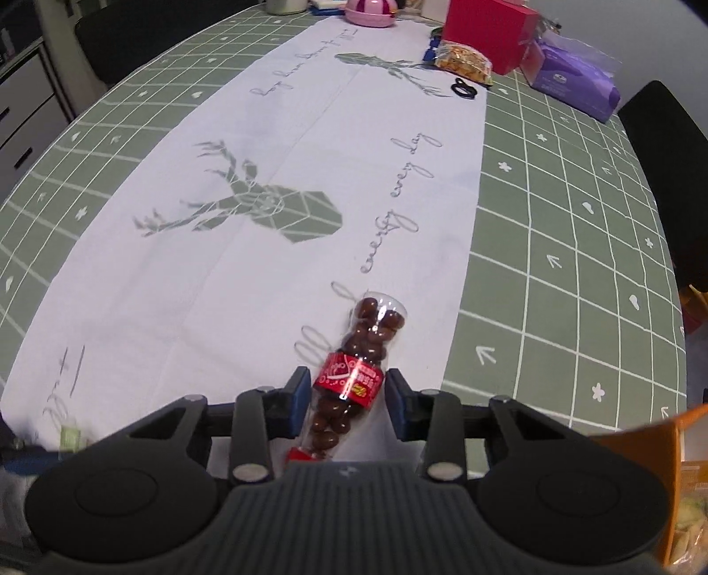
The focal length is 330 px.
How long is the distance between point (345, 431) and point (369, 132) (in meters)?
0.250

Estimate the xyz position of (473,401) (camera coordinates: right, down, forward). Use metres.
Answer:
(0.071, 0.059, 0.175)

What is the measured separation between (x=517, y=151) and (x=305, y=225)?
23.4cm

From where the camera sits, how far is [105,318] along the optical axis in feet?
0.591

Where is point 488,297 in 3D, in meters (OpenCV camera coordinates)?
(0.092, -0.001, 0.206)

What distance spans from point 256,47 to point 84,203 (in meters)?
0.325

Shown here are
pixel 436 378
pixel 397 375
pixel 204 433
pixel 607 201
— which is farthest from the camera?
pixel 607 201

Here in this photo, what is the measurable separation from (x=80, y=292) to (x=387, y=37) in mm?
526

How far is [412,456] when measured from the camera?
15.9 cm

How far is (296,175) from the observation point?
241 mm

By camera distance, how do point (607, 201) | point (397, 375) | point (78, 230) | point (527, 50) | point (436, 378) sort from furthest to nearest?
point (527, 50), point (607, 201), point (78, 230), point (436, 378), point (397, 375)

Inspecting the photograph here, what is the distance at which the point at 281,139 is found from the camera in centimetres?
26.1

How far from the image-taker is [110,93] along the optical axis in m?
0.315

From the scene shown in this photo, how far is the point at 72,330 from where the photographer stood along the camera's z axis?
0.570ft

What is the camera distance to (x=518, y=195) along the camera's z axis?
0.827ft

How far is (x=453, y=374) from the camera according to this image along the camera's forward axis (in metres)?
0.182

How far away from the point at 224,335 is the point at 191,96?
299mm

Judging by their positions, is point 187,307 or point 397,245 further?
point 397,245

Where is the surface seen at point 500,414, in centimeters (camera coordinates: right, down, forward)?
(4.0, 3.1, 7.7)

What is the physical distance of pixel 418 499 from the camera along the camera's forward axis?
0.154 ft

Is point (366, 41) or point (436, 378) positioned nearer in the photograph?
point (436, 378)

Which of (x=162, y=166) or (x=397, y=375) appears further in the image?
(x=162, y=166)

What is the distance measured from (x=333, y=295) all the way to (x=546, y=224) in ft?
0.628
